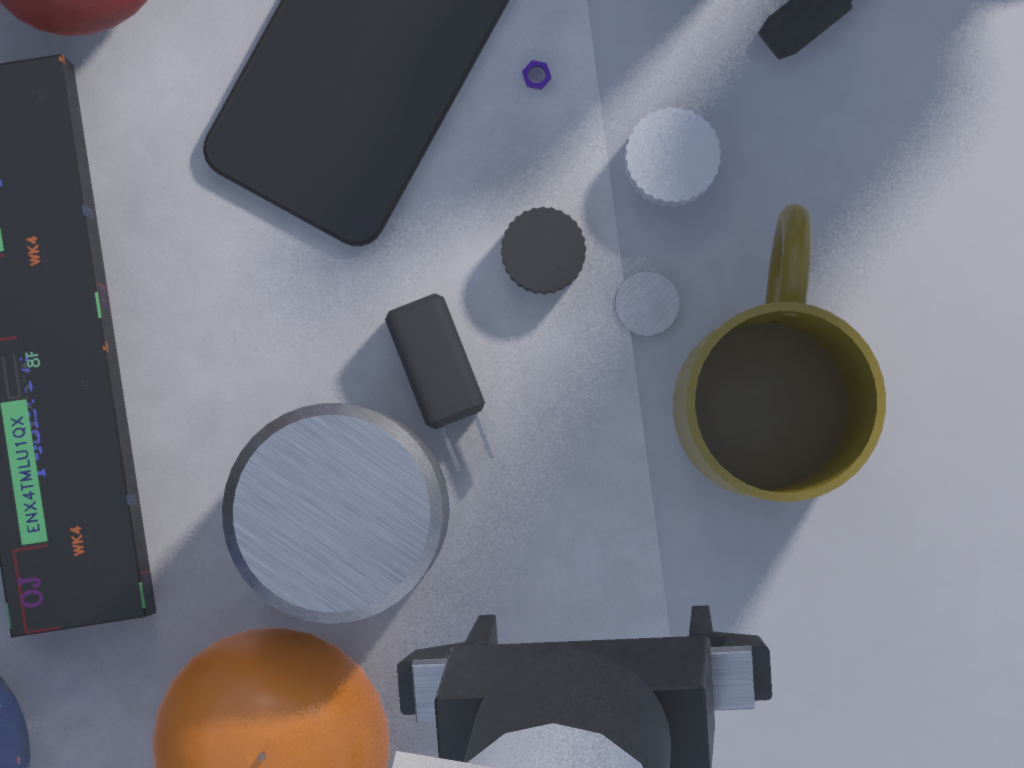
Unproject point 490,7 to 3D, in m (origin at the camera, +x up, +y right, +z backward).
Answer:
(0.137, -0.008, -1.318)

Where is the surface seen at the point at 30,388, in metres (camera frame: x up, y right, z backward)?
(-0.002, -0.171, -1.288)

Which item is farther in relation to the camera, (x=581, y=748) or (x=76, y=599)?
(x=76, y=599)

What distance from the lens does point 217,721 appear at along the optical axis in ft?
4.09

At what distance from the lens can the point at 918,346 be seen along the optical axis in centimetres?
132.4

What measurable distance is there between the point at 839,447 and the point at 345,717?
0.676 ft

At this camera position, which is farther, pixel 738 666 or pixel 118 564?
pixel 118 564

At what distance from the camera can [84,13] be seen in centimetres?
127.7

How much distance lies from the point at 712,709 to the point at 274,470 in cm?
22.6

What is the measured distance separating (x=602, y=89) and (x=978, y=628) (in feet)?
0.79

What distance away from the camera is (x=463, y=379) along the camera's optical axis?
129.6 centimetres

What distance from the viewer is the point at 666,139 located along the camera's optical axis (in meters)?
1.30

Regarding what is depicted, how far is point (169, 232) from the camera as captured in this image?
1.32 m

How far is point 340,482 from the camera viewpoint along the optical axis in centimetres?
121.3

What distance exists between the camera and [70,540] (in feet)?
4.22

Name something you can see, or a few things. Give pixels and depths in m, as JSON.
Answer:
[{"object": "cap", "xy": [543, 250], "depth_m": 1.303}, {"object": "coin", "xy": [647, 303], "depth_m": 1.322}]

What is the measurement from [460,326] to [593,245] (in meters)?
0.06

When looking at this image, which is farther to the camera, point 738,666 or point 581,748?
point 738,666
